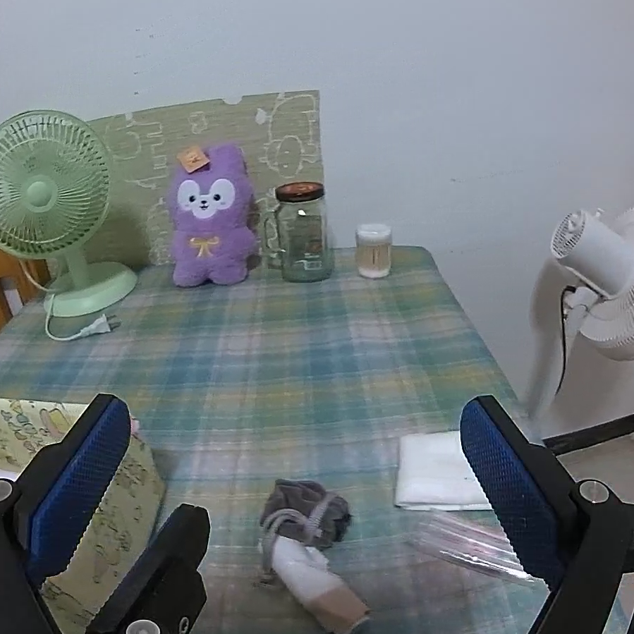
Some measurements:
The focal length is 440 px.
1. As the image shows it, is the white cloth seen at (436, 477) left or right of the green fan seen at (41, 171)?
right
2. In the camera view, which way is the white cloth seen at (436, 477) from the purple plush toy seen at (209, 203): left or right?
right
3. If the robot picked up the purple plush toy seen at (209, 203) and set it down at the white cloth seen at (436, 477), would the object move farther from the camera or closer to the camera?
closer
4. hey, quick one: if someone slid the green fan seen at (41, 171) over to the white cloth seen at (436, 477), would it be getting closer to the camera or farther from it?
closer
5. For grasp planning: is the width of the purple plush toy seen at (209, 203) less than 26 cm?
Yes
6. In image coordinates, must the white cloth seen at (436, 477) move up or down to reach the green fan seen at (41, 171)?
up
